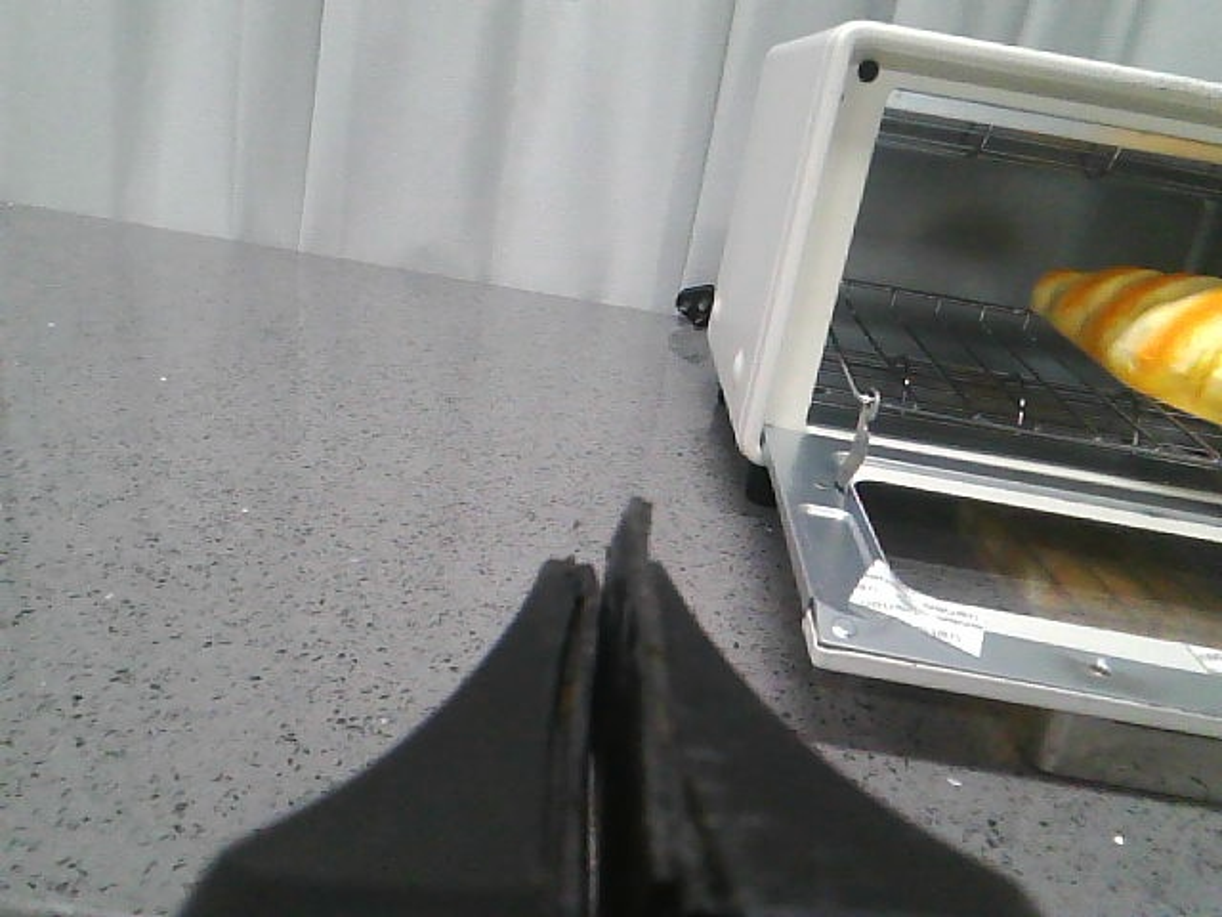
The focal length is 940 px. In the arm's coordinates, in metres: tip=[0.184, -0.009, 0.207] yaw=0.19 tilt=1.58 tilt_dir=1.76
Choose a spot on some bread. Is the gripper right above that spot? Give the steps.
Bread: pixel (1148, 323)
Where the gripper would land: (609, 688)
Error right in the image ≈ 0.231 m
Error up in the image ≈ 0.286 m
Image right, in the arm's axes = (cos(yaw), sin(yaw)) = (cos(0.19), sin(0.19)) = (0.982, 0.189)
Image up, in the arm's axes = (-sin(yaw), cos(yaw)) = (-0.189, 0.982)
Move = error right × image right + error up × image up = 0.231 × (0.982, 0.189) + 0.286 × (-0.189, 0.982) = (0.173, 0.325) m
Goal = tip + move = (0.184, -0.009) + (0.173, 0.325) = (0.357, 0.316) m
Distance to move = √(0.173² + 0.325²) = 0.368 m
Lined up (within 0.02 m)? 0.368 ≥ 0.02, so no
